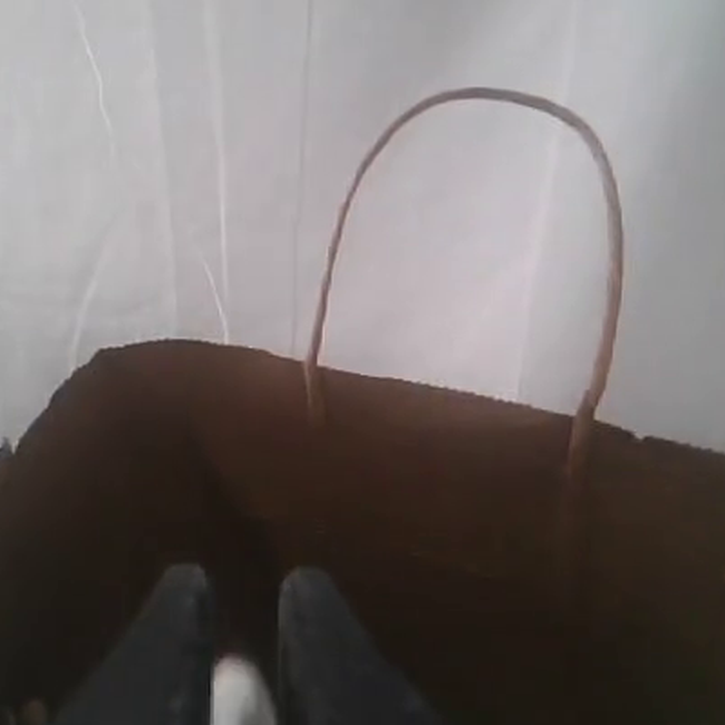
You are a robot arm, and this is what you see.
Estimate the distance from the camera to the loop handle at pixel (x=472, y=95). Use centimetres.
50.0
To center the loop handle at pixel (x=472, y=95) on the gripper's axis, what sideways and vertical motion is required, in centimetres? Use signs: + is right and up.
+13.3, +5.5
